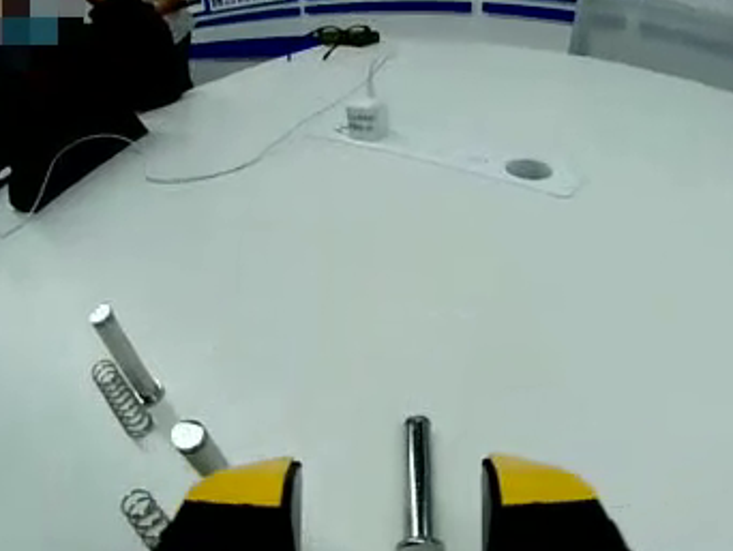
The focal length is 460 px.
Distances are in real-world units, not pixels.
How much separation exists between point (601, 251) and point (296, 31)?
299.3cm

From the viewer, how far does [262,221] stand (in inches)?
13.26

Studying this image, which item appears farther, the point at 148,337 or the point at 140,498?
the point at 148,337

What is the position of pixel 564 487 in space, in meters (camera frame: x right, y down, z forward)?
(0.044, 0.049, 0.088)

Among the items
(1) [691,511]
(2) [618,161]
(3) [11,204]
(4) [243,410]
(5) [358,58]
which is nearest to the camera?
(1) [691,511]

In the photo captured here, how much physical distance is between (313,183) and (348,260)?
122 millimetres

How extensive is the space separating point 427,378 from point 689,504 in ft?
0.438

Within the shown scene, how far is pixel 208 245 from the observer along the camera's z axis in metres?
0.320

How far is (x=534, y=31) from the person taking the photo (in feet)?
5.835

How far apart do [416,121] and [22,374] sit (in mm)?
446

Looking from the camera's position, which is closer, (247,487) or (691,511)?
(247,487)

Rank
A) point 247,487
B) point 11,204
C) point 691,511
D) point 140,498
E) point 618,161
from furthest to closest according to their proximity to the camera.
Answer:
1. point 11,204
2. point 618,161
3. point 140,498
4. point 691,511
5. point 247,487

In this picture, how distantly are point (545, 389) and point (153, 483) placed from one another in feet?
0.599

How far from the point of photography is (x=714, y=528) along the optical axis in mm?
117

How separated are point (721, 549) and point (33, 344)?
396mm

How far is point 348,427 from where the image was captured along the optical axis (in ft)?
0.621

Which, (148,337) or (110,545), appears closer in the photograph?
(110,545)

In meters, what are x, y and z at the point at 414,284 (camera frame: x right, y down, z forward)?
(0.028, 0.005, 0.262)

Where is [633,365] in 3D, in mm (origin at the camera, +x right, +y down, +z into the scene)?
(130, 46, 192)

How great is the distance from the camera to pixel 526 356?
0.683 feet

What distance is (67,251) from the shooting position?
0.341 metres

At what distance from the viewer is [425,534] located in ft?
0.441

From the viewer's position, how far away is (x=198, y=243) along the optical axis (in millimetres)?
324
